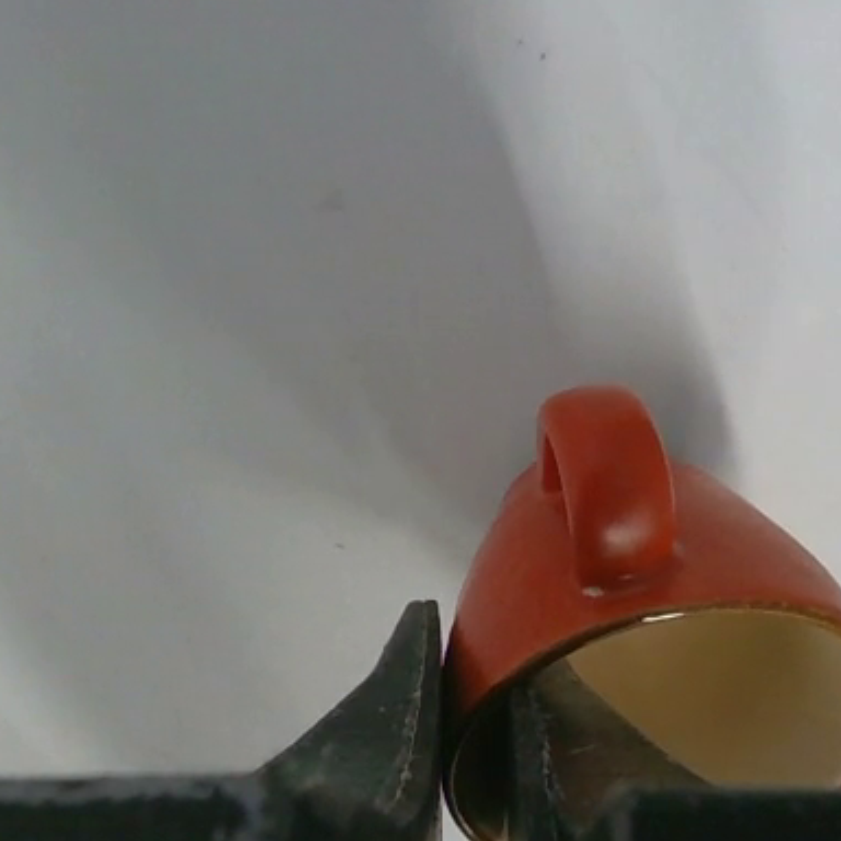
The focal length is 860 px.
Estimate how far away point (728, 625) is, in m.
0.145
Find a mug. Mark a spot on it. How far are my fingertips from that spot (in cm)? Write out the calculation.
Where the fingertips would meet: pixel (478, 619), depth: about 14.9 cm
Mug: pixel (623, 570), depth: about 10.7 cm
Ahead = object depth - fingertip depth = 10.7 - 14.9 = -4.2 cm
Right of the fingertips: about 1.8 cm
Down from the fingertips: about -1.1 cm
Distance = sqrt(ahead^2 + right^2 + down^2) = sqrt((-4.2)^2 + 1.8^2 + (-1.1)^2) = 4.7 cm
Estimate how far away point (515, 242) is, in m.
0.143
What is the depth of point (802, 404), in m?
0.155
